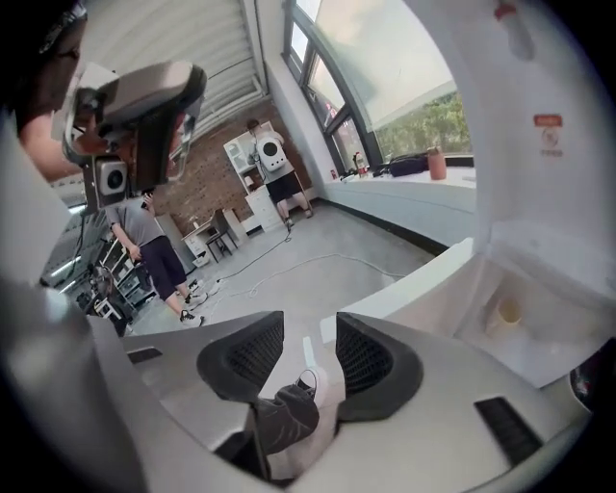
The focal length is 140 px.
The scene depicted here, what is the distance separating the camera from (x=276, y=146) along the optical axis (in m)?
1.701

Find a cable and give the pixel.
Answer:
(300,262)

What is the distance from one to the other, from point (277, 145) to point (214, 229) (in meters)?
2.391

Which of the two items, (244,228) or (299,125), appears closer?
(299,125)

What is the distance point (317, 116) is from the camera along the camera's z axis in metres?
1.723

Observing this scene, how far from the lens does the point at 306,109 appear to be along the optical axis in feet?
5.566

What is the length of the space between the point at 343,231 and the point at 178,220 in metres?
3.931

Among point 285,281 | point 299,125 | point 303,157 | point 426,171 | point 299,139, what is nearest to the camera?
point 426,171

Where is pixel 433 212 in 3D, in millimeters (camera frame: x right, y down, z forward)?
(563, -144, 539)

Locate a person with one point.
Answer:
(159, 255)

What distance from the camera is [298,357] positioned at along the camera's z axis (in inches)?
20.96

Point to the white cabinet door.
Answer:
(413, 280)

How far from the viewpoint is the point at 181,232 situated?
3025 millimetres

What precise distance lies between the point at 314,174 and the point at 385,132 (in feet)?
5.416

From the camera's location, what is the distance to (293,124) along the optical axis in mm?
2057

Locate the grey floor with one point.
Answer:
[366, 233]

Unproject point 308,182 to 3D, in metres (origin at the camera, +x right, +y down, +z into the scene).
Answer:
(-0.018, -1.322, 3.002)

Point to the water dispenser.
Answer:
(539, 173)

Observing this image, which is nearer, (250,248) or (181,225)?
(250,248)

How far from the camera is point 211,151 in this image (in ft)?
8.253

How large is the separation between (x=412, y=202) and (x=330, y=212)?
4.660 feet

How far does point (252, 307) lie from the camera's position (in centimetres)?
96.3
